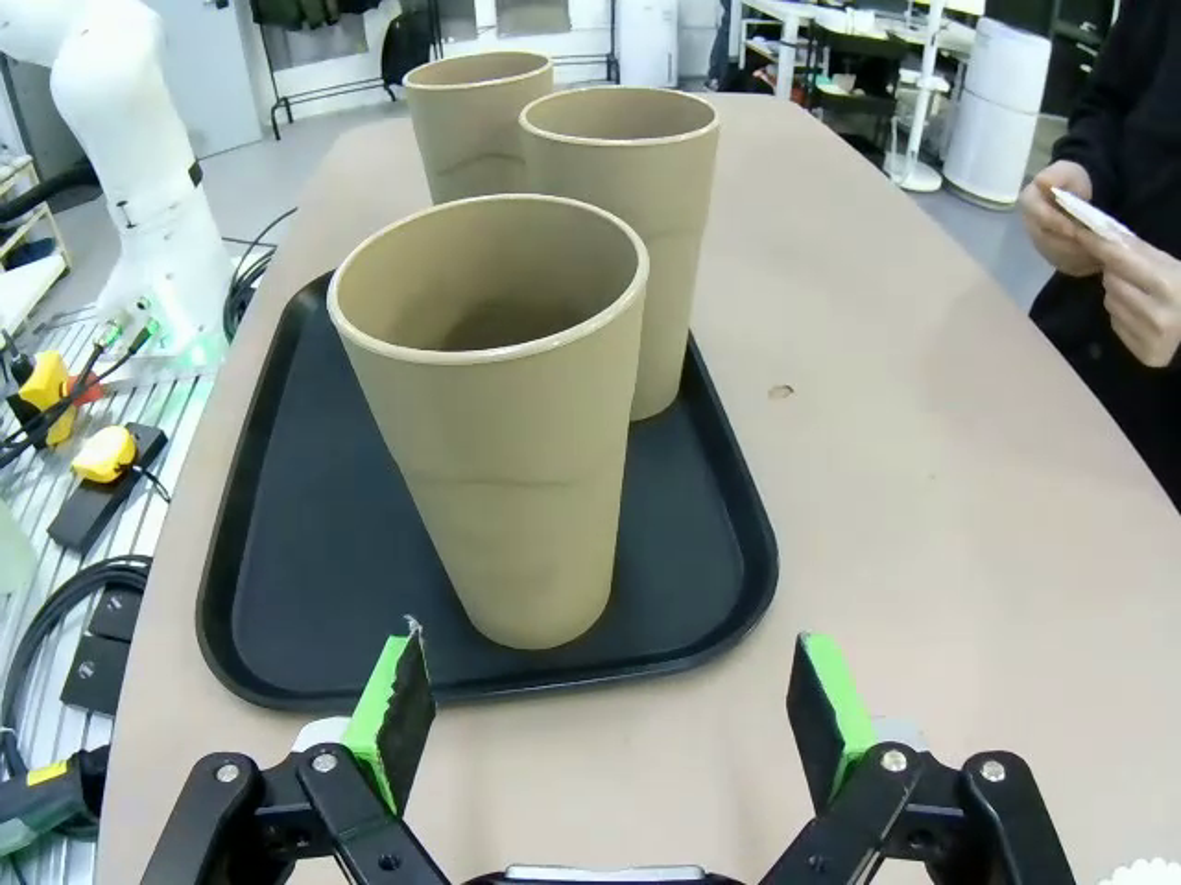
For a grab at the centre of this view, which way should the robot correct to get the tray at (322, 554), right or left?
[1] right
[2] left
2

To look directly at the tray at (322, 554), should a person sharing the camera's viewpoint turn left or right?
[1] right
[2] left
2

